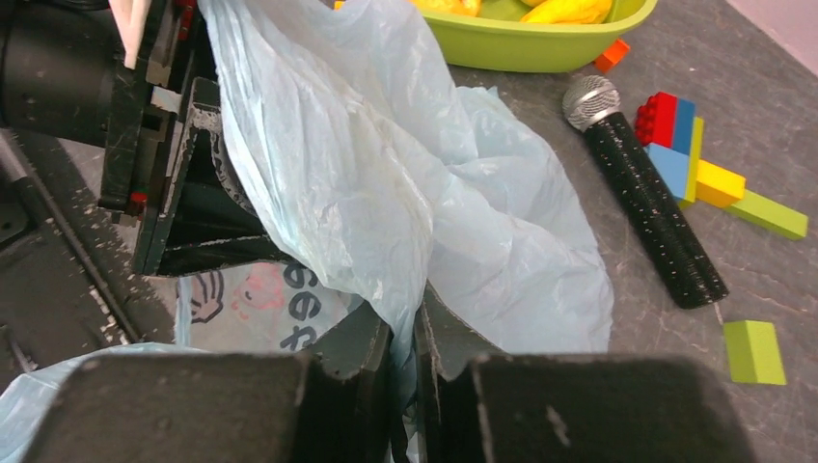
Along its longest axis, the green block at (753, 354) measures 49 mm.
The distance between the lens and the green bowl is 361 mm.
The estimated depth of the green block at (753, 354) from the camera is 339 mm.
